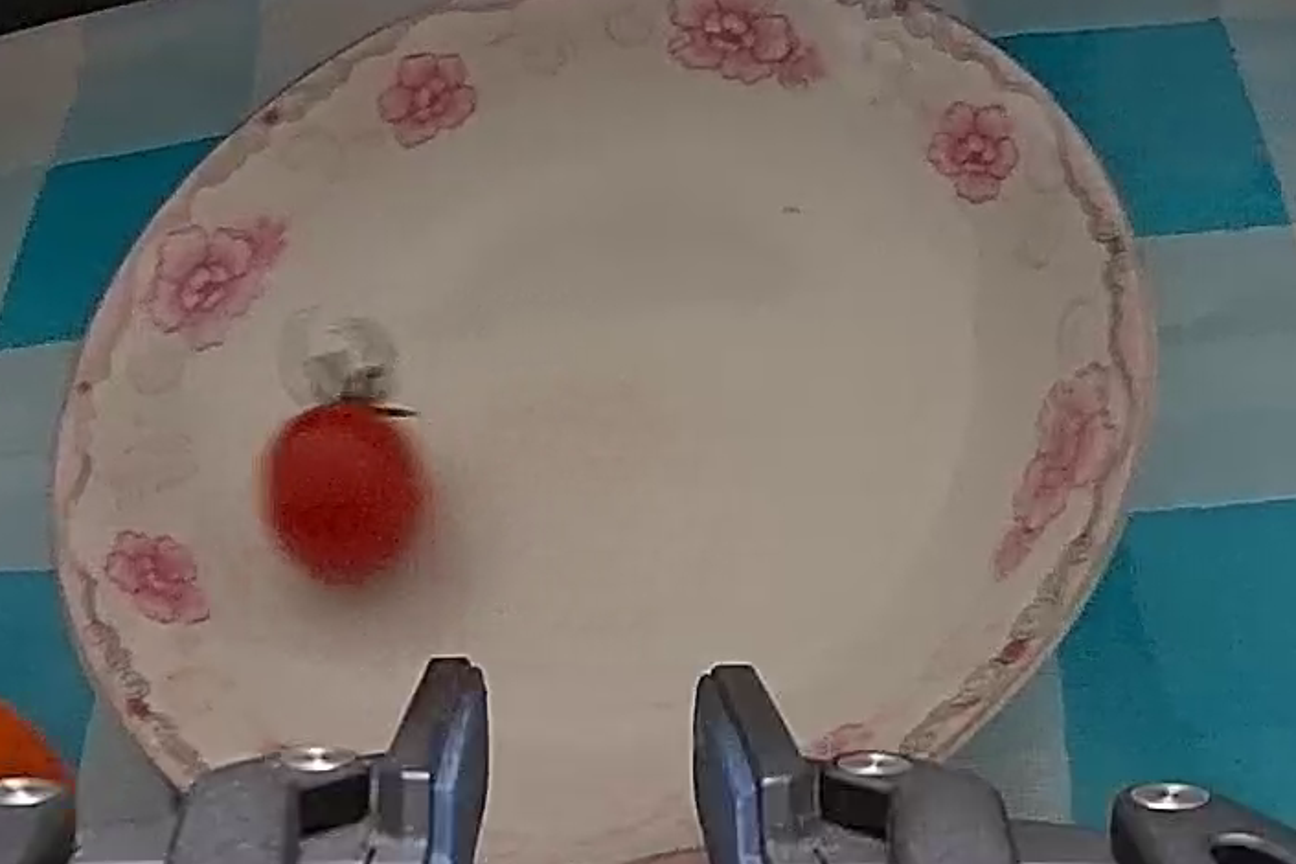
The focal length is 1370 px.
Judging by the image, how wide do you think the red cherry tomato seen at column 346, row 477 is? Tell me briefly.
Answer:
1 inch
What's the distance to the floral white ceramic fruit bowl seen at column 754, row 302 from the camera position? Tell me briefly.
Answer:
10 inches from the camera.
